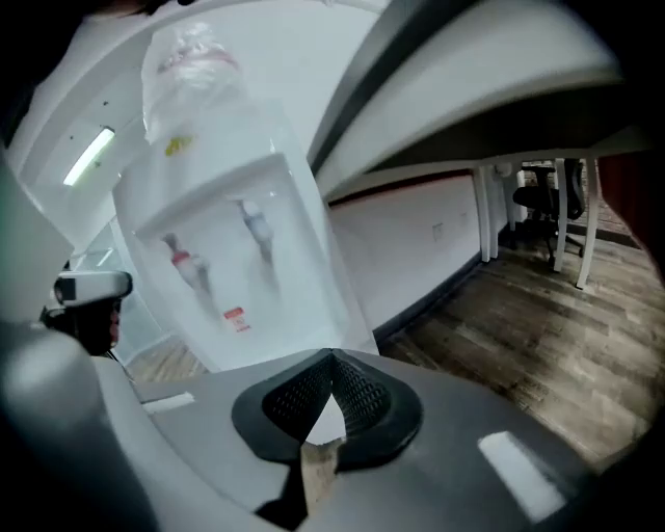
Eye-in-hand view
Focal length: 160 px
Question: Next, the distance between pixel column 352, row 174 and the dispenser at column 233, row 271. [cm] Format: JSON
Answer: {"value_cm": 22.2}

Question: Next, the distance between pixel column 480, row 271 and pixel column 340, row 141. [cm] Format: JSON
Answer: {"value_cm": 121.9}

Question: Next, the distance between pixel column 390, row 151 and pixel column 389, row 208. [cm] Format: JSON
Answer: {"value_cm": 50.6}

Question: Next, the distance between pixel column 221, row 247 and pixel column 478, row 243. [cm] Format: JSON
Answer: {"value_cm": 140.7}

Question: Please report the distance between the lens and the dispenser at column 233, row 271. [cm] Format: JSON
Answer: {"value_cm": 21.3}

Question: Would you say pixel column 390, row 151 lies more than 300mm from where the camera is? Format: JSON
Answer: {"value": false}

